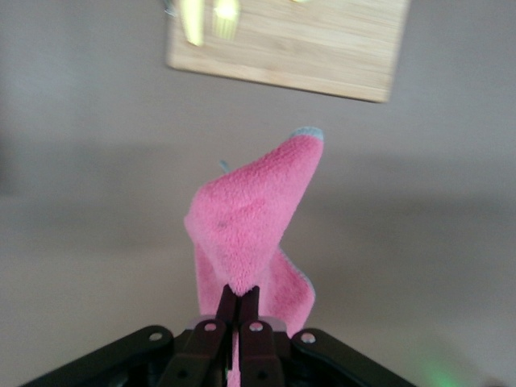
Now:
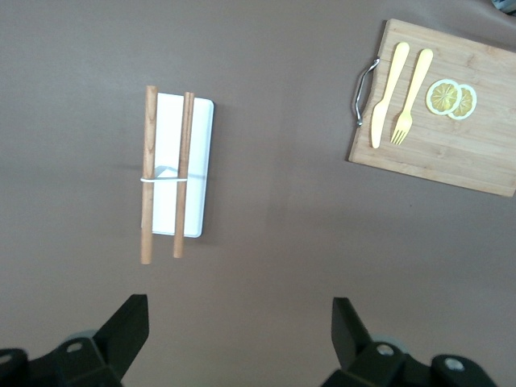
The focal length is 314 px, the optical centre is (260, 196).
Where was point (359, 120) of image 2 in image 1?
[169, 8]
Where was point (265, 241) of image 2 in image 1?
[81, 183]
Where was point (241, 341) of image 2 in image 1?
[81, 314]
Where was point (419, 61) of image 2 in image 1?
out of view
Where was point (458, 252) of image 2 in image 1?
[334, 177]
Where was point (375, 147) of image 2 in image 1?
[197, 44]
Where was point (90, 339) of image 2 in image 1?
on the gripper
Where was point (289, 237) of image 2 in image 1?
[113, 175]
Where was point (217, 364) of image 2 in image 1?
[56, 346]
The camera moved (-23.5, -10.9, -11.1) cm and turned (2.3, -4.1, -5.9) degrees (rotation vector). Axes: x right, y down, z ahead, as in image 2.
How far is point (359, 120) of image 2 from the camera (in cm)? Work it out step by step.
Same point in image 1: (169, 8)
Lens distortion: small
Corrected for the turn = (169, 8) rotated by (-2.3, 4.1, 5.9) degrees = (213, 21)
Shift in x = 213 - 359 = -146 px
Pixels from centre = 213 - 260 = -47 px
Depth = (focal length · move right - pixels from centre · move ahead) / shift = (314 · (-23.5) - (-47) · (-11.1)) / (-146) = (-7379 - 521.7) / (-146) = -7900.7 / (-146) = 54.1 cm
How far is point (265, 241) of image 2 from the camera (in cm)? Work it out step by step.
Same point in image 1: (81, 183)
Lens distortion: small
Corrected for the turn = (81, 183) rotated by (-2.3, 4.1, 5.9) degrees = (111, 179)
Shift in x = 111 - 265 = -154 px
Pixels from centre = 111 - 260 = -149 px
Depth = (focal length · move right - pixels from centre · move ahead) / shift = (314 · (-23.5) - (-149) · (-11.1)) / (-154) = (-7379 - 1653.9) / (-154) = -9032.9 / (-154) = 58.7 cm
